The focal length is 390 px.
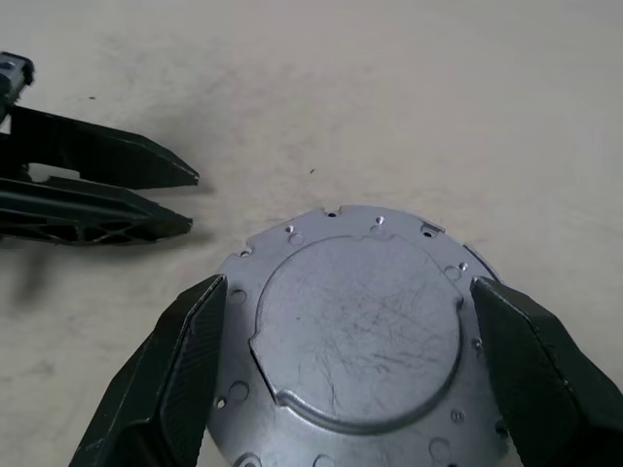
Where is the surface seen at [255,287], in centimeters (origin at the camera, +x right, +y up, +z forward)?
(-1.4, -1.5, 10.7)

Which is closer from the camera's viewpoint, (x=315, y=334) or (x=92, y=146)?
(x=315, y=334)

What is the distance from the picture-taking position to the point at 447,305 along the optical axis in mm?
101

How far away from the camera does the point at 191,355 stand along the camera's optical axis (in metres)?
0.074

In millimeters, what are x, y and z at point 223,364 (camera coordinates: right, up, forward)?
(-20, -32, 94)

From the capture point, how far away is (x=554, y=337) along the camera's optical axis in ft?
0.234

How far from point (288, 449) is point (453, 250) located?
71 millimetres

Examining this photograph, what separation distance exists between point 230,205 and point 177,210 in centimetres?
2.3

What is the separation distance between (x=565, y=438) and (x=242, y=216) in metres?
0.132

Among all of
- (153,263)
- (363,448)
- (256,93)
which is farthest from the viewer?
(256,93)

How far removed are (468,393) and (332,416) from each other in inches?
1.27

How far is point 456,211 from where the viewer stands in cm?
16.1

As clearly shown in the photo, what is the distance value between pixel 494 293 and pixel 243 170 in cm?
12.8

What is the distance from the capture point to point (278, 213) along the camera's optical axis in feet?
0.547

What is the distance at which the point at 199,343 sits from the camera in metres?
0.079

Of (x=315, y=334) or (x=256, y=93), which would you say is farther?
(x=256, y=93)

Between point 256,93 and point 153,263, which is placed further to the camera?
point 256,93

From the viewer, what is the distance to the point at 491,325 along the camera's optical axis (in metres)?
0.089

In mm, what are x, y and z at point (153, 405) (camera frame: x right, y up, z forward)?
(-24, -27, 60)

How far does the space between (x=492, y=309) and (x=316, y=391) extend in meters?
0.045

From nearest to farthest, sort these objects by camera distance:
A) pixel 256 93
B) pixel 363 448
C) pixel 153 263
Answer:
pixel 363 448
pixel 153 263
pixel 256 93

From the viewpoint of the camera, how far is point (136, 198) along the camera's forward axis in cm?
13.9

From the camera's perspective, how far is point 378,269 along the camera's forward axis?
0.107 metres
